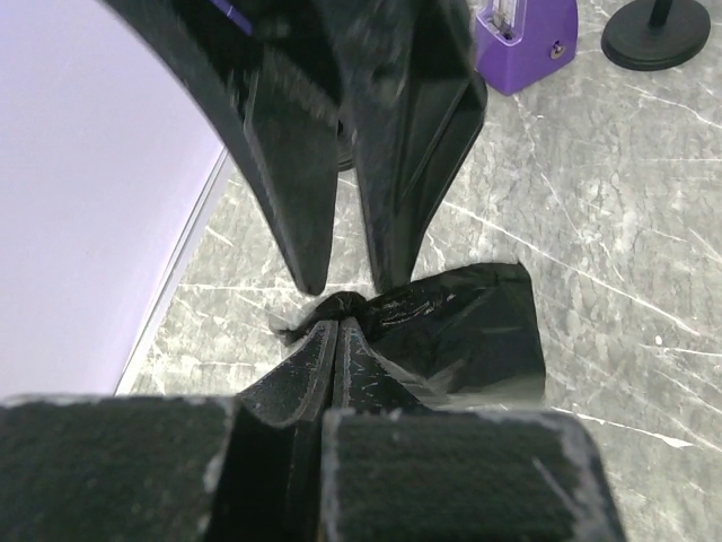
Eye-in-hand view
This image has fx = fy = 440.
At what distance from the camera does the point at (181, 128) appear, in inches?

Maybe 25.4 in.

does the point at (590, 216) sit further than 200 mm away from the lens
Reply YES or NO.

YES

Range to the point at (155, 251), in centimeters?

It's about 64.5 cm away.

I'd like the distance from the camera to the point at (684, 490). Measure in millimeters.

It's about 356 mm away.

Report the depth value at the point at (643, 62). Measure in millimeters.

That's 511 mm.

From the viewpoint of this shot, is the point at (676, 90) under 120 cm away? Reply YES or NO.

YES

